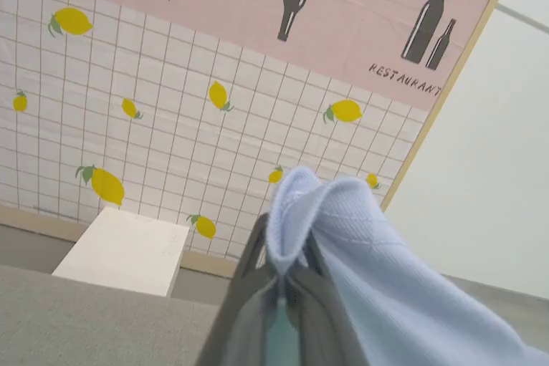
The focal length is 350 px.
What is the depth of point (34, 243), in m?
0.90
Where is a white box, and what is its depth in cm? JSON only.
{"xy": [122, 251], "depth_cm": 77.9}
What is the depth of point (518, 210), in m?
1.12
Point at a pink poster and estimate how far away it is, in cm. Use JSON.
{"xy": [327, 3], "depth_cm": 67.3}
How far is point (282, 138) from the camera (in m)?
0.81
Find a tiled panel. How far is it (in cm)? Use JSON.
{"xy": [25, 97], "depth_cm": 74.6}
